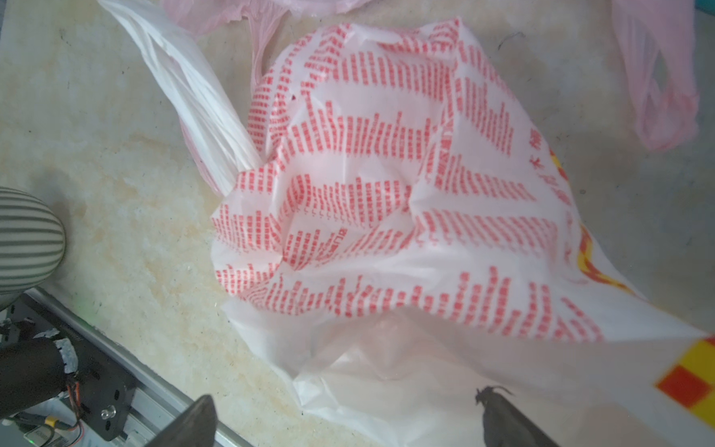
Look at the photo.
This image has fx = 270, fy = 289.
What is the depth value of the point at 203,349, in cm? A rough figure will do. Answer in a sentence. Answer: The point at 203,349 is at a depth of 25 centimeters.
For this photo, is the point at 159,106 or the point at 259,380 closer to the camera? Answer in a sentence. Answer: Of the point at 259,380 and the point at 159,106, the one nearer the lens is the point at 259,380.
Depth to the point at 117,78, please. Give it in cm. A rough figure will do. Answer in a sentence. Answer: The point at 117,78 sits 28 centimeters from the camera.
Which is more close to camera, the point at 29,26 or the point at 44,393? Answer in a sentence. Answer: Of the point at 44,393 and the point at 29,26, the one nearer the lens is the point at 44,393.
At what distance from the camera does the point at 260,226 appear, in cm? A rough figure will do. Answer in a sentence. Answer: The depth of the point at 260,226 is 12 centimeters.
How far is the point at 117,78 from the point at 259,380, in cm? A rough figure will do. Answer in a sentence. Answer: The point at 117,78 and the point at 259,380 are 31 centimeters apart.
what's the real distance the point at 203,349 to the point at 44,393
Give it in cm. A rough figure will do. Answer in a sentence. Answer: Measured point to point, the point at 203,349 and the point at 44,393 are 18 centimeters apart.
